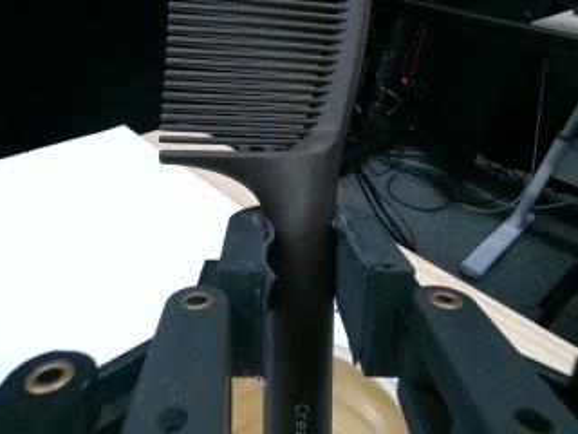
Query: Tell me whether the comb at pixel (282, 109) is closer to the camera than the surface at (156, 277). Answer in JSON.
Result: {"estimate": true}
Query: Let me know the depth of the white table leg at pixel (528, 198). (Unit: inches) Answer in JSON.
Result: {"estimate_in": 56.6}
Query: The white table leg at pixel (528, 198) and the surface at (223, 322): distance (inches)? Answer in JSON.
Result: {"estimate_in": 63.8}
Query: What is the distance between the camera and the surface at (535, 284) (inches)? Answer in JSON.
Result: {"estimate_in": 52.0}
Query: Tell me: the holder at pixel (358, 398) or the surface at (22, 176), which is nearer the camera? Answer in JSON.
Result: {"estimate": "holder at pixel (358, 398)"}
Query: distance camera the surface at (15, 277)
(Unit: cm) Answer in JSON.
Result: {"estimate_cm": 28.9}
